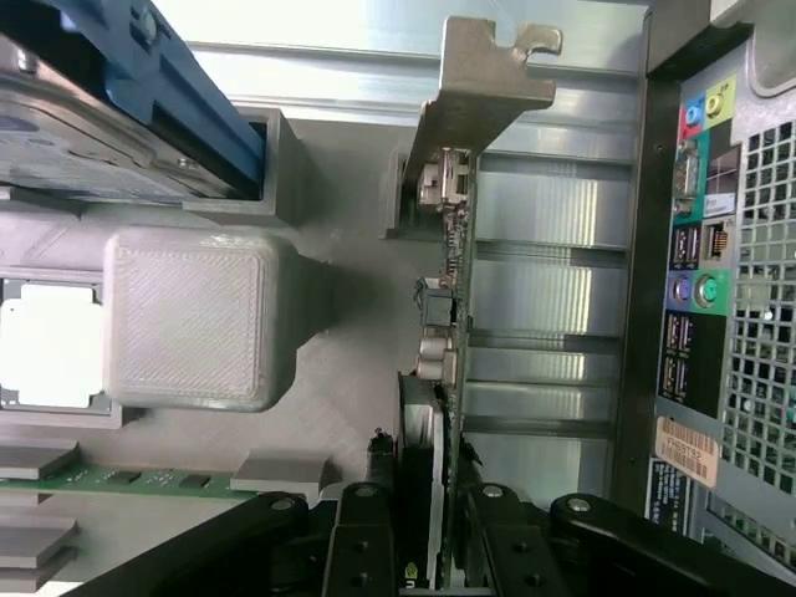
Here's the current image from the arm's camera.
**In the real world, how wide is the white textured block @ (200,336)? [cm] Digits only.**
2.8

